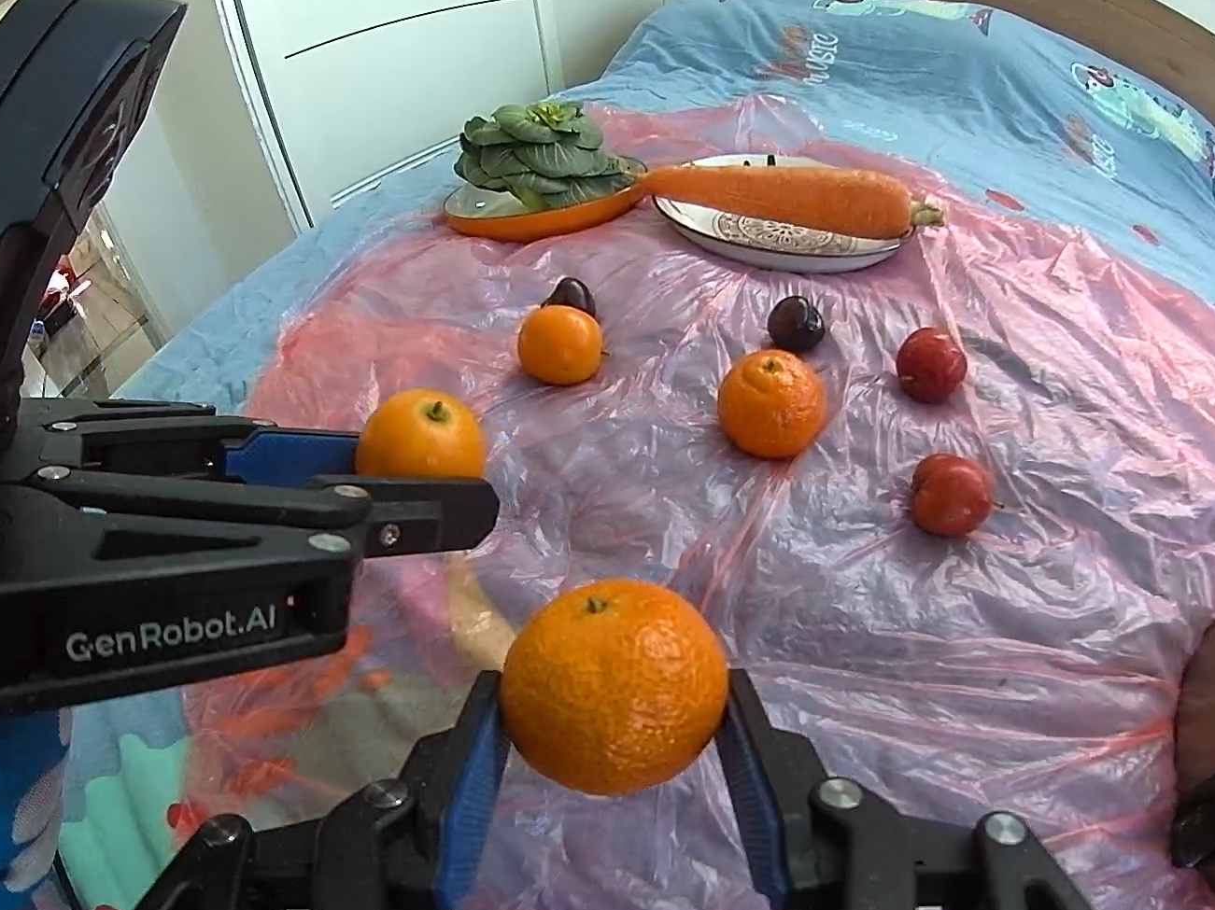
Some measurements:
[request] Determine whether the pebbly mandarin is wider than 0.02 meters. Return JSON.
[reply] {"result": true}
